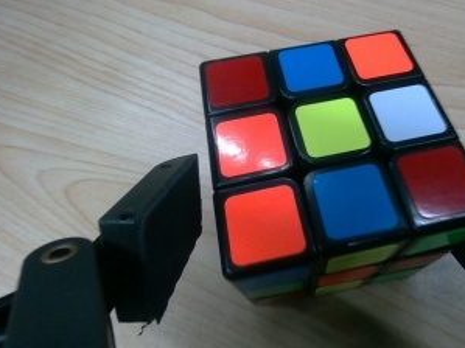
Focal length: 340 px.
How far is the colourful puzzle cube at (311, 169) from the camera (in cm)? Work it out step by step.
True span ≈ 4.9 cm
Opposite edges: (213, 186), (458, 145)
Span in pixels = √((458 - 213)² + (186 - 145)²) = 248 px
Depth = focal length · true span / span in pixels = 340 · 4.9 / 248 = 6.7 cm
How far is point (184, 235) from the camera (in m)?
0.08
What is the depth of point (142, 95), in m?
0.16
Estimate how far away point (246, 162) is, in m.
0.07
